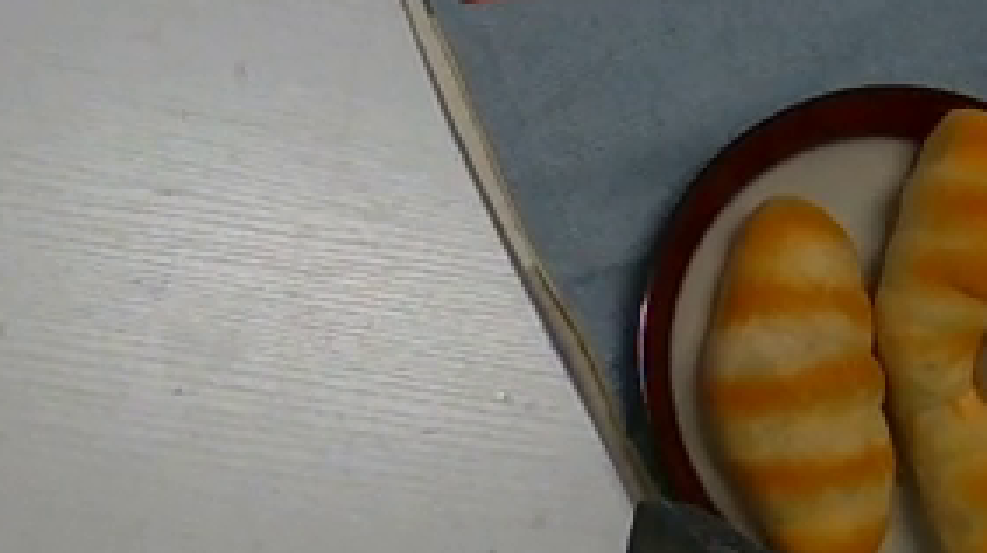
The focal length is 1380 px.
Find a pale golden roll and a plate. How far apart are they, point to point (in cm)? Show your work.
Pale golden roll: at (789, 369), depth ≈ 45.3 cm
Plate: at (841, 148), depth ≈ 50.1 cm
Gap in the image plane ≈ 8.9 cm
Depth gap = 50.1 - 45.3 = 4.8 cm
Total distance = sqrt(gap in the image plane^2 + depth gap^2) = sqrt(8.9^2 + 4.8^2) = 10.1 cm
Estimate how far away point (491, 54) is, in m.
0.499
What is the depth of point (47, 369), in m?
0.476
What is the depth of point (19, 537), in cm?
46.8
